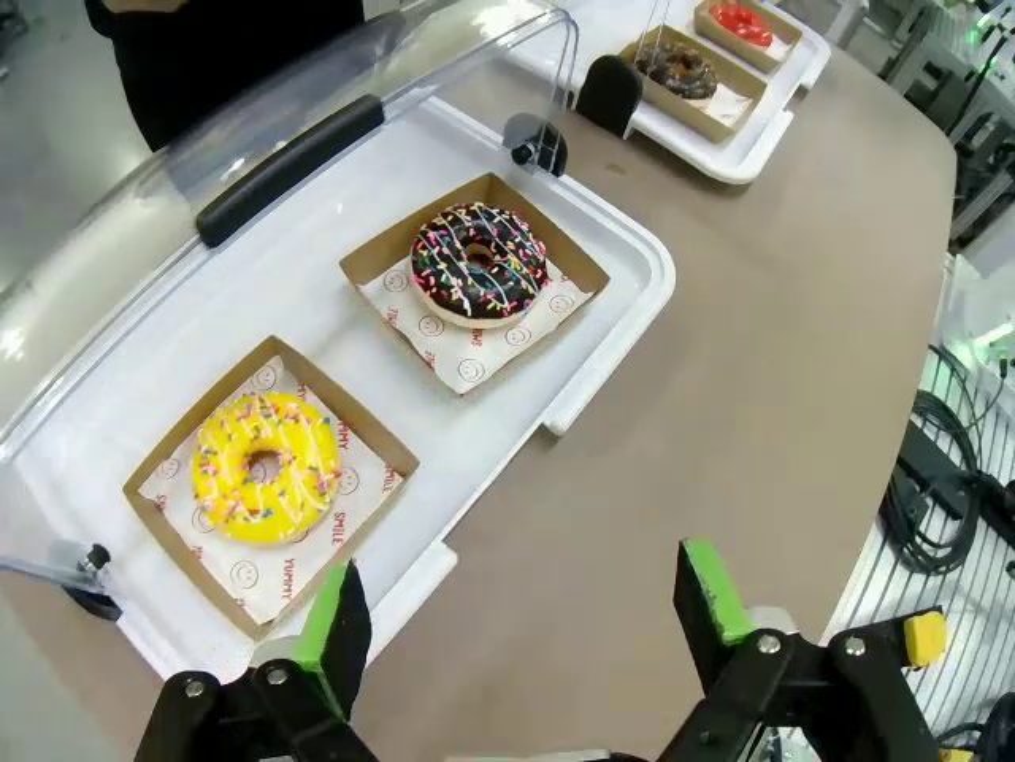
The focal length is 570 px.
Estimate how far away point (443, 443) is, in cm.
36.2
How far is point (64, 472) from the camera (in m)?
0.316
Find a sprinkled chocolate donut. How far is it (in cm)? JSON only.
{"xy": [481, 273], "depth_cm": 37.0}
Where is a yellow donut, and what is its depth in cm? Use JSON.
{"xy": [262, 515], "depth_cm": 30.0}
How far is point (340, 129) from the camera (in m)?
0.206
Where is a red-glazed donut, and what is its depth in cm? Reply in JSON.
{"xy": [735, 23], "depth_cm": 57.8}
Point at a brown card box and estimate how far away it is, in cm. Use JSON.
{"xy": [333, 396], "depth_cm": 34.2}
